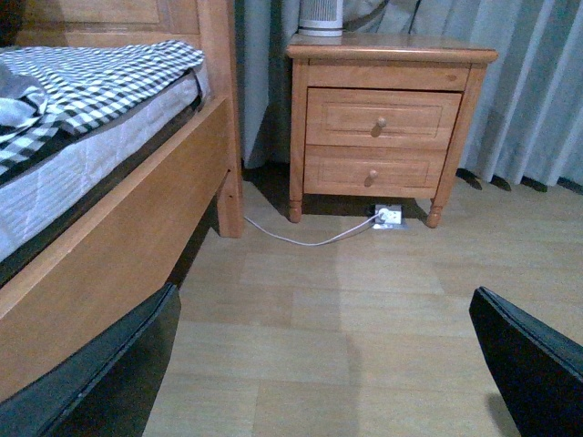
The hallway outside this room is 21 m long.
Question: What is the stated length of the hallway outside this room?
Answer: The stated length of the hallway is 21 m.

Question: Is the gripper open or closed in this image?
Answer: The gripper is open.

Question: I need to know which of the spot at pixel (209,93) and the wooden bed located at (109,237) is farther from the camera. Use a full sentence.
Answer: Of the pair the spot at pixel (209,93) and the wooden bed located at (109,237), the one farther out is the spot at pixel (209,93).

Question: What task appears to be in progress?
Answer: No clear manipulation task.

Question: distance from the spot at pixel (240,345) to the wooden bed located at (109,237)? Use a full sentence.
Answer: In the real scene, the spot at pixel (240,345) and the wooden bed located at (109,237) are separated by 41.4 cm, point to point.

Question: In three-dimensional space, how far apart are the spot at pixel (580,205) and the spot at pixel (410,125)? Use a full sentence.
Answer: The spot at pixel (410,125) lies at a distance from the spot at pixel (580,205) of about 78.5 cm.

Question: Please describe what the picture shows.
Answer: The picture shows a bedroom with a wooden bed on the left, a wooden nightstand with two drawers in front of curtains, a white cable on the floor, and two dark gripper fingers at the lower edges.

